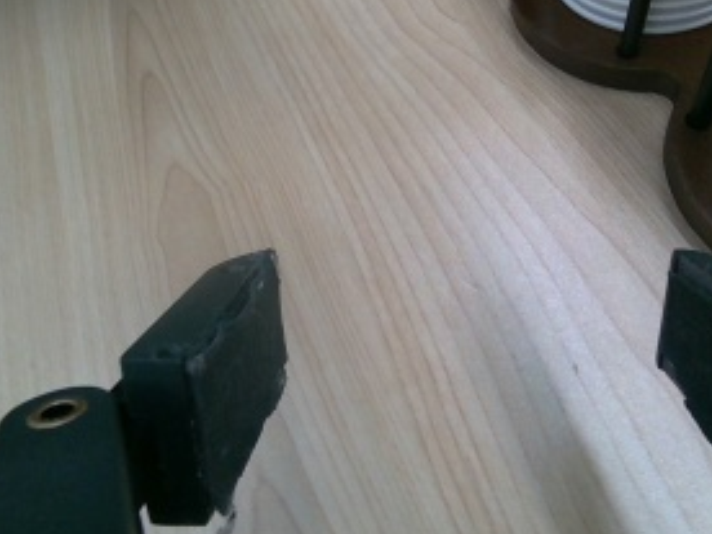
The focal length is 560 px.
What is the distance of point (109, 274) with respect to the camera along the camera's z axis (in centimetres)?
21.3

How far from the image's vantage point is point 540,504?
14.2 centimetres

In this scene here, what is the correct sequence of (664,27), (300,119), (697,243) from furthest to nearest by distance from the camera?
1. (300,119)
2. (664,27)
3. (697,243)

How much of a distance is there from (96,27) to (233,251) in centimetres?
16.1

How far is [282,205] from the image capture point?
20.8 cm

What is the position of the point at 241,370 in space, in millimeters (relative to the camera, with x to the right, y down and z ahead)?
(-16, 15, 83)

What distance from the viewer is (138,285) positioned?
20.8cm

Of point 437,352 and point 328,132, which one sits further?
point 328,132

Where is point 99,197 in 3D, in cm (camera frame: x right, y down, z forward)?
(-9.9, -2.7, 23.2)

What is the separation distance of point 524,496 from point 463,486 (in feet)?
0.054

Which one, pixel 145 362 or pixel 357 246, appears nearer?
pixel 145 362

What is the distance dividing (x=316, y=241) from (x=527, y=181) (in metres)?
0.076

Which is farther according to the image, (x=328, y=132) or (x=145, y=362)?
(x=328, y=132)

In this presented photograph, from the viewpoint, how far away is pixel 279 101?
0.762 ft

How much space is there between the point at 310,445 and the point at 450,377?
44 millimetres

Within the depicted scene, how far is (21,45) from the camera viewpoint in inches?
11.54

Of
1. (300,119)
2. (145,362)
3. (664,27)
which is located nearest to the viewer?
(145,362)

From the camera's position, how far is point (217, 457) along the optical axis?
7.5 centimetres

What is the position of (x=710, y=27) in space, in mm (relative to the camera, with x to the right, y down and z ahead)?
(125, -85, 181)

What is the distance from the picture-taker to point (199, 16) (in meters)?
0.271

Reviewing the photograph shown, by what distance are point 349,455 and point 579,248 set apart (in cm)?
9.3

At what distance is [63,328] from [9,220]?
2.45 inches

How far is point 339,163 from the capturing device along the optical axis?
210 mm
